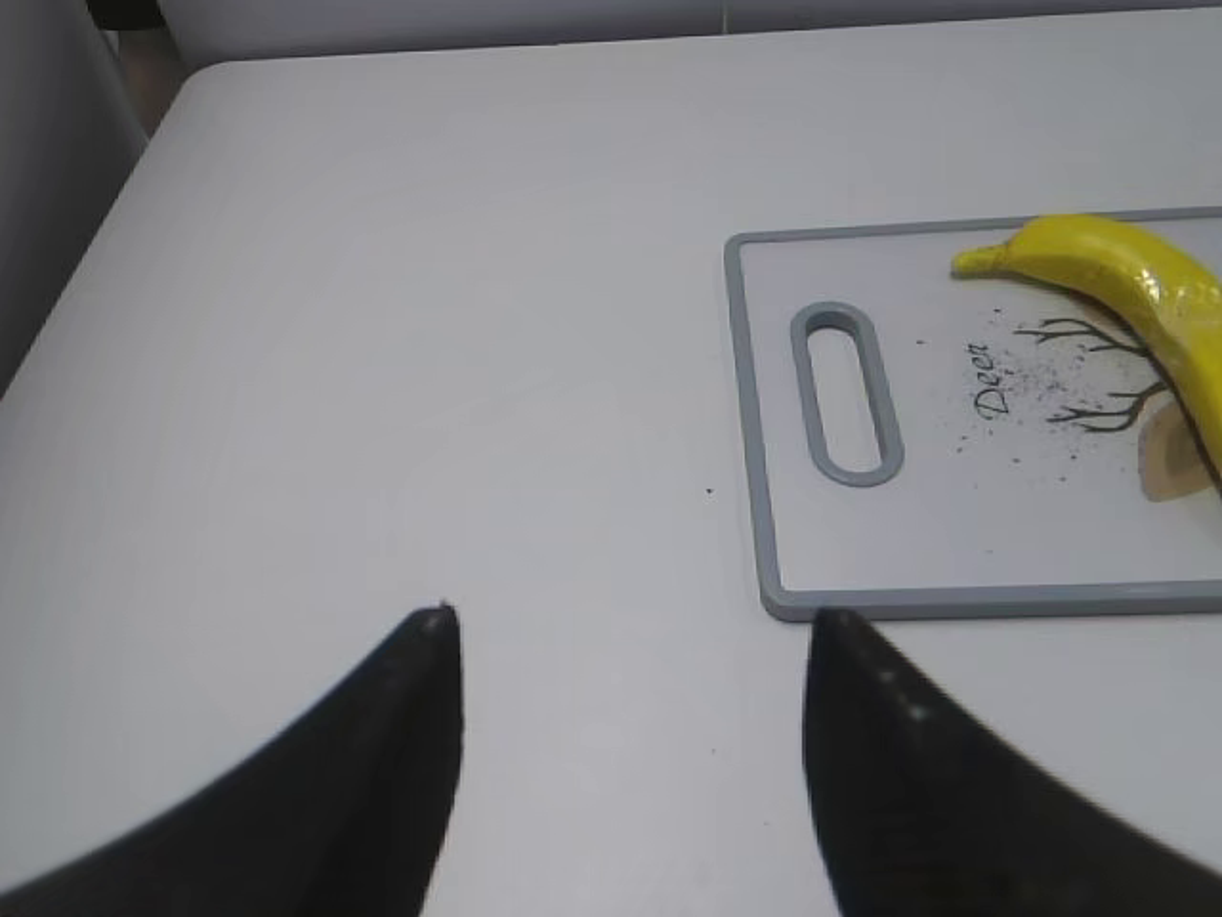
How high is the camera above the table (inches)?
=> 13.4
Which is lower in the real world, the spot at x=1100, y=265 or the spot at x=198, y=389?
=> spot at x=198, y=389
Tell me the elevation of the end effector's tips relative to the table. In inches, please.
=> 9.0
